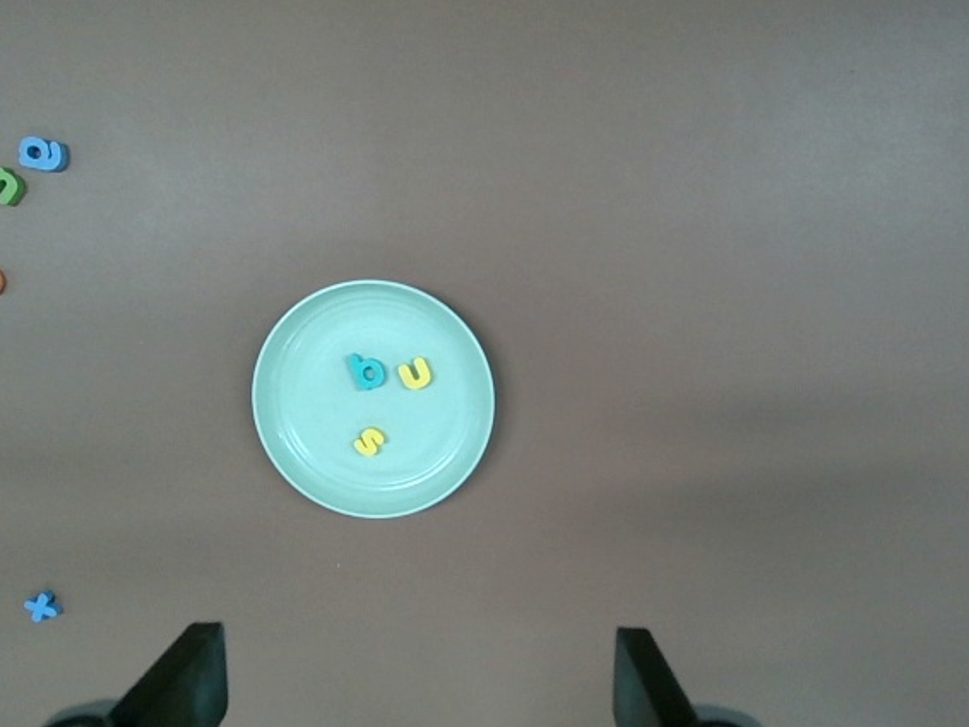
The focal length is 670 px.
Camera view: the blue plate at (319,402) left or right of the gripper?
Left.
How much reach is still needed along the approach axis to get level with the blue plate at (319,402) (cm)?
40.2 cm.
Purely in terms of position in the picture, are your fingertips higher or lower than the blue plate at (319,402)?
Lower.
